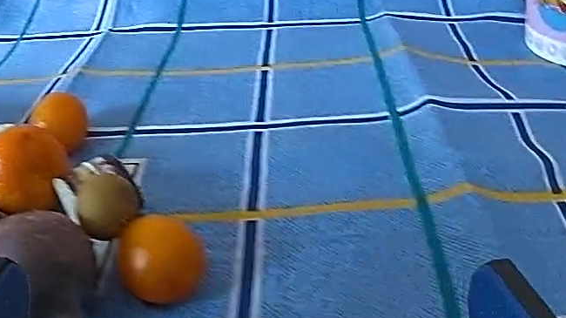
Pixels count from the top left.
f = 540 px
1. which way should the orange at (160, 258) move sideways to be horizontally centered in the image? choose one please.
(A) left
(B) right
(B)
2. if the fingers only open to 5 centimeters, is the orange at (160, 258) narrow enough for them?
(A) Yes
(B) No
(A)
